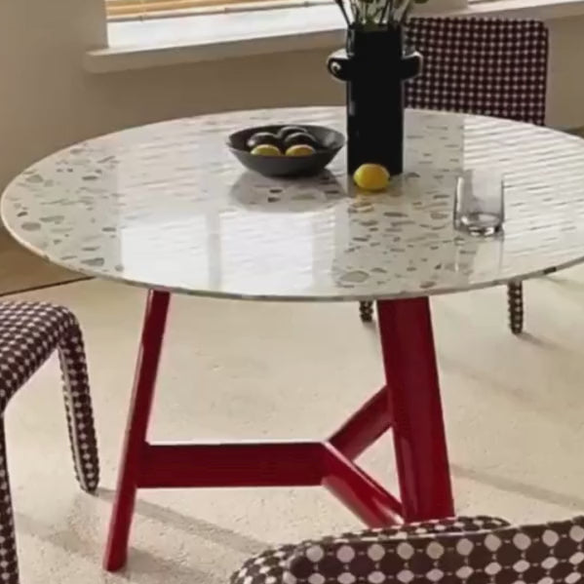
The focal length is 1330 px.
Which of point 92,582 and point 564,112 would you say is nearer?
point 92,582

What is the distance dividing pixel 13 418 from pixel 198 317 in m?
0.67

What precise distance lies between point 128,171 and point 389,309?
23.7 inches

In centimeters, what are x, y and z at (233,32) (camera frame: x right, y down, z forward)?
(-19, -83, 428)

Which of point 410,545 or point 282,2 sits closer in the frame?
point 410,545

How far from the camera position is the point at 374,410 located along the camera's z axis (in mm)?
2469

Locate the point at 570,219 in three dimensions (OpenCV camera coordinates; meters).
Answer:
(0.44, -0.11, 2.08)

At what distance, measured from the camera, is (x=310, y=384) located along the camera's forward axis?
3087 mm

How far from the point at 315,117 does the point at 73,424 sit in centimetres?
77

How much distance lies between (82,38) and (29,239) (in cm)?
215

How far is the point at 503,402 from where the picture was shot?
9.82 ft

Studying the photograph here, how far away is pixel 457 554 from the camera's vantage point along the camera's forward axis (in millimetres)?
1084

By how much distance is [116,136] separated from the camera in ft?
8.44

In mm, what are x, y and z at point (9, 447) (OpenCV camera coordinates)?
(-595, 328, 2817)

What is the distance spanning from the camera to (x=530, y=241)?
6.57ft

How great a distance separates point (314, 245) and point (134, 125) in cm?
235

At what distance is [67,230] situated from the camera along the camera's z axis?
6.80ft

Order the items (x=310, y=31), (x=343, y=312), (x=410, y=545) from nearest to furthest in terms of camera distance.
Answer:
(x=410, y=545) → (x=343, y=312) → (x=310, y=31)

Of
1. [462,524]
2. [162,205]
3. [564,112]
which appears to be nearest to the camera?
[462,524]

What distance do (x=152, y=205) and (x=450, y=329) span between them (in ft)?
4.49

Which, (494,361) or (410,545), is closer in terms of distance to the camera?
(410,545)

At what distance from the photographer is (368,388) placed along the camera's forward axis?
3.06 meters

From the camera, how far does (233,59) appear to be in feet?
14.2
